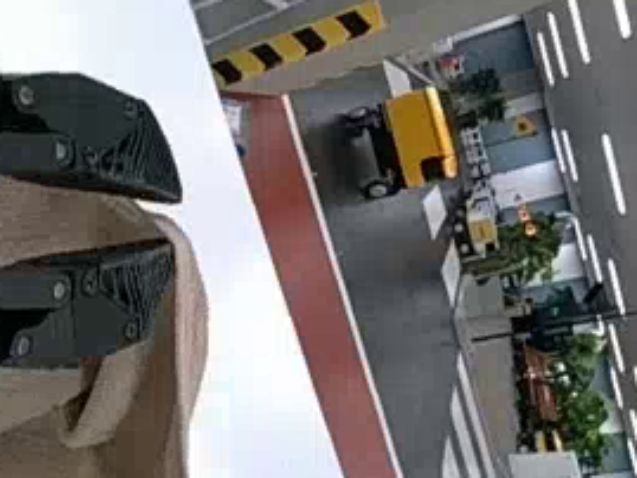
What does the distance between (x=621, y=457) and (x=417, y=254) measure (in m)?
8.83

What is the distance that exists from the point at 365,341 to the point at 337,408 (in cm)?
73.6

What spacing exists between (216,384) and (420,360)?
4.34 m

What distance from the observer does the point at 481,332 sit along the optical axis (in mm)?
6911

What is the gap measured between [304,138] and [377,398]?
171.1cm

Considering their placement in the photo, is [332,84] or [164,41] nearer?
[164,41]

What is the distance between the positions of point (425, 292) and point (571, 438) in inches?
237.76

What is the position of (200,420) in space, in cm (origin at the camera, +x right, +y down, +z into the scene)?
(-9.7, 15.0, 43.7)

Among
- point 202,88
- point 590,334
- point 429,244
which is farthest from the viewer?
point 590,334

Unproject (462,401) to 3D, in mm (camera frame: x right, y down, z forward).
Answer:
(1644, 1836, 5769)

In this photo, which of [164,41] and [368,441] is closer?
[164,41]

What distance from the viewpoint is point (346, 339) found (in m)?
3.04

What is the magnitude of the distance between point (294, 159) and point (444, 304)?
3.95 m

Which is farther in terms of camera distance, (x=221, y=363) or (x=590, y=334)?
(x=590, y=334)

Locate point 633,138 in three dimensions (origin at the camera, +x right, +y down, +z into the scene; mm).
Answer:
(3920, -1252, 6050)

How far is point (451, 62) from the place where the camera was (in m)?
10.20

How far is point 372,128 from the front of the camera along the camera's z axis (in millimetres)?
4077

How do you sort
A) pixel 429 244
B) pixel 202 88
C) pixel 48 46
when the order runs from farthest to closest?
pixel 429 244 → pixel 202 88 → pixel 48 46

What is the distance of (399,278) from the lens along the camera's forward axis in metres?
4.59

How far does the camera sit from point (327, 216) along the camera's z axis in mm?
3261

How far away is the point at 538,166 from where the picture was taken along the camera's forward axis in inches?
385.13

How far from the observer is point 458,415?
5399 millimetres

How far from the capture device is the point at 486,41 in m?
9.91
